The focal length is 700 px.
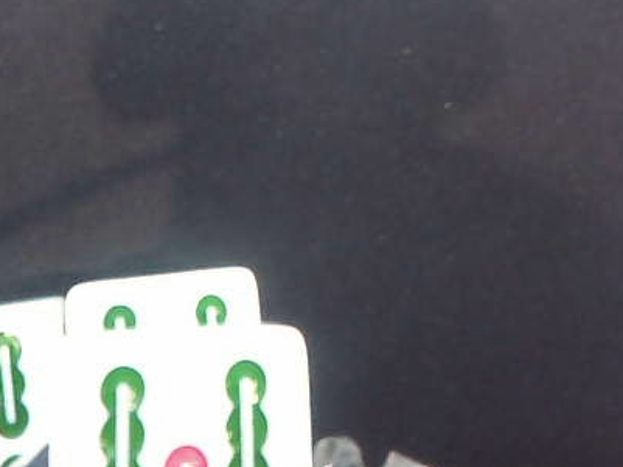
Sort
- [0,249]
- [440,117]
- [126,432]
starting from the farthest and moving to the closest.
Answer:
[440,117], [0,249], [126,432]

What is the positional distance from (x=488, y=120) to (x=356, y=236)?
0.040m

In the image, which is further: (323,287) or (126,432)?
(323,287)

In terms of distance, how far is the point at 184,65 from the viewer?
143 millimetres

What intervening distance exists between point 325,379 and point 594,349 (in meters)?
0.060

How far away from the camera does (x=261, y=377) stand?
3.56 inches

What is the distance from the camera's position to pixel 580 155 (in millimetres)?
162

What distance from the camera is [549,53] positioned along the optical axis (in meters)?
0.161

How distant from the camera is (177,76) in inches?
5.63

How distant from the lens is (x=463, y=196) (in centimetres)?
15.6

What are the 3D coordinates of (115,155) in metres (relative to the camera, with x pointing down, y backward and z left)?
(-0.016, -0.140, 0.040)

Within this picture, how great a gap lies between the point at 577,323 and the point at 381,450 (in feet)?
0.168

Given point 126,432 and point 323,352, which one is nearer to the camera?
point 126,432

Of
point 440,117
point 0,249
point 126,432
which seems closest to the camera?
point 126,432

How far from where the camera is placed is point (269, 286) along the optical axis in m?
0.146

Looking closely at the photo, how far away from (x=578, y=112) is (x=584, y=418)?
2.64 inches

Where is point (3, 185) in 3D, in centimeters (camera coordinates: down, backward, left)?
(-0.9, -13.5, 6.1)

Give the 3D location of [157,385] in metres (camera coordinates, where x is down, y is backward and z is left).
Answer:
(0.019, -0.087, 0.019)

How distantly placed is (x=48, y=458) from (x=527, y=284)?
10.6 centimetres

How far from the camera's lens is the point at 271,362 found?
91 millimetres

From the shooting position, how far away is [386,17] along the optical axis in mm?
153

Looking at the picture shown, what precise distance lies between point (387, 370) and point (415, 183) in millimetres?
40
